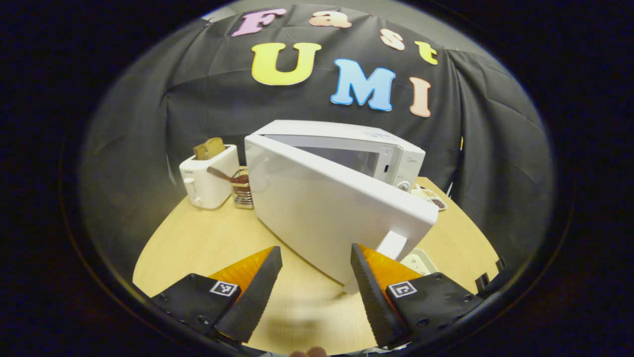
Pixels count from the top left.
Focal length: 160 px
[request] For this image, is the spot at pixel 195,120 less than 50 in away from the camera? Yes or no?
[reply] Yes.
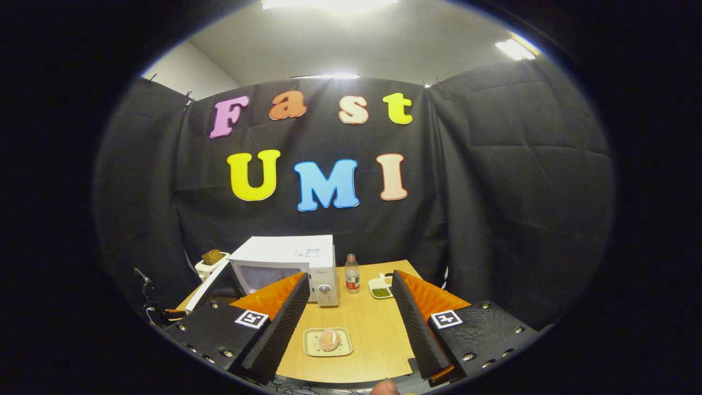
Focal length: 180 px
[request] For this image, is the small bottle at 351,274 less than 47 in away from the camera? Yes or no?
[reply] Yes.
